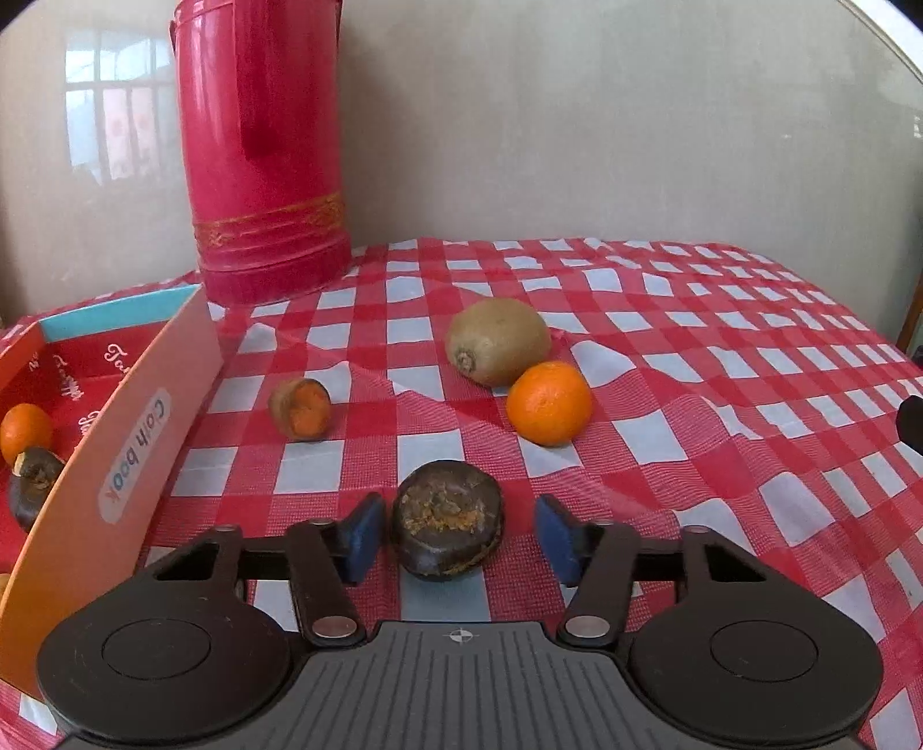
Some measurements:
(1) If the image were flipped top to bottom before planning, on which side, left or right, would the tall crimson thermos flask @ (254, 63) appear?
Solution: left
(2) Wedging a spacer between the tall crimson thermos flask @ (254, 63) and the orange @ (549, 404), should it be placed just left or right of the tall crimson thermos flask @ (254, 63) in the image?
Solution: right
